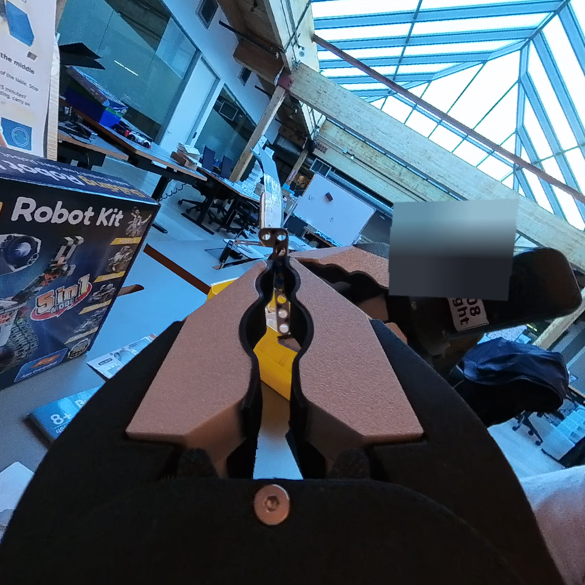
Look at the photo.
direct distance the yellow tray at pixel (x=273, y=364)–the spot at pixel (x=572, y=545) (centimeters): 41
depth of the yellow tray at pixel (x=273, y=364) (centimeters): 56
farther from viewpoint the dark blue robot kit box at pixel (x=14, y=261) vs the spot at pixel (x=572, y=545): spot at pixel (x=572, y=545)
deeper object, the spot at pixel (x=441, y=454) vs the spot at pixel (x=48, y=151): spot at pixel (x=48, y=151)
